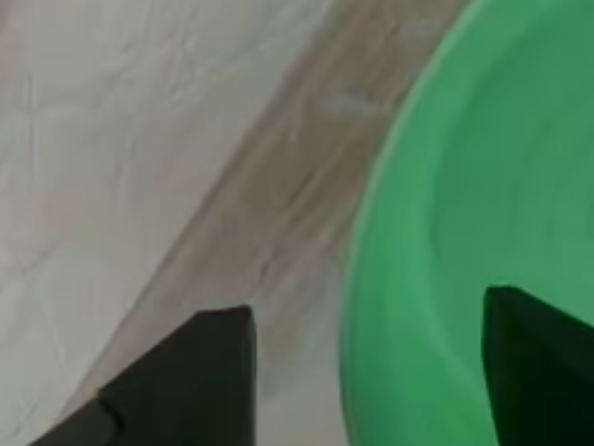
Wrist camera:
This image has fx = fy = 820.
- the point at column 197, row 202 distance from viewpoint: 5.2 in
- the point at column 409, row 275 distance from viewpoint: 5.5 in
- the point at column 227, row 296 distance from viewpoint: 5.4 in
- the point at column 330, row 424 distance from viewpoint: 5.6 in
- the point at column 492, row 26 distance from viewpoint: 5.0 in
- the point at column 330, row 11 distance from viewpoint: 4.9 in
